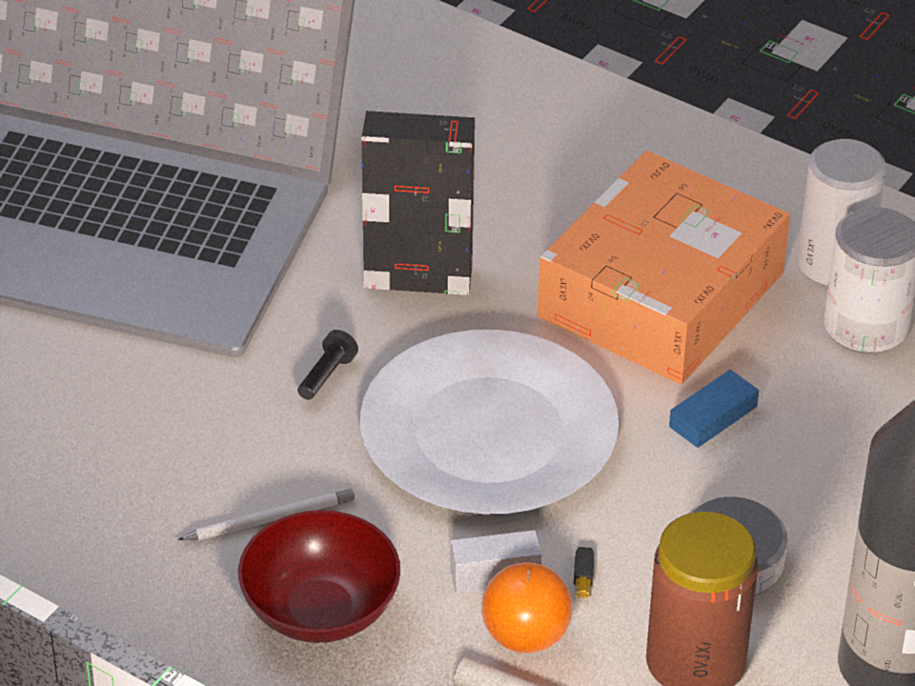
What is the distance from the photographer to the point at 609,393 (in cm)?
250.2

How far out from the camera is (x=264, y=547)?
7.715ft

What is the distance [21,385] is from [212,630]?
0.324m

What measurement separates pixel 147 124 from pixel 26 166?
11.7 centimetres

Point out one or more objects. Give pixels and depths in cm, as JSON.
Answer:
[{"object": "box", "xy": [662, 266], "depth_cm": 253.4}, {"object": "block", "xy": [490, 557], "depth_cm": 234.1}]

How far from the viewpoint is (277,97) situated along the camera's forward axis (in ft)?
8.817

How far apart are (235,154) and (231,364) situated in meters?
0.255

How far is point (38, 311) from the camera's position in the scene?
2.584m

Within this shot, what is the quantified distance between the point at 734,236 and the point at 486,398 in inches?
10.24

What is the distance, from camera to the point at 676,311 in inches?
98.19

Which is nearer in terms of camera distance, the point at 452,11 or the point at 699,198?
the point at 699,198

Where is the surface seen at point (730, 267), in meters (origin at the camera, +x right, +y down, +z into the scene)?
(0.233, -0.065, 2.534)

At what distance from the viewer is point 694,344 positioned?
8.256 ft

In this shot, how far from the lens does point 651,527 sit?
241.4 cm

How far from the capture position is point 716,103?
13.698 feet

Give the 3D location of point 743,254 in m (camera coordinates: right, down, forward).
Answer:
(0.246, -0.076, 2.546)

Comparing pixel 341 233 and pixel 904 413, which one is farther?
pixel 341 233
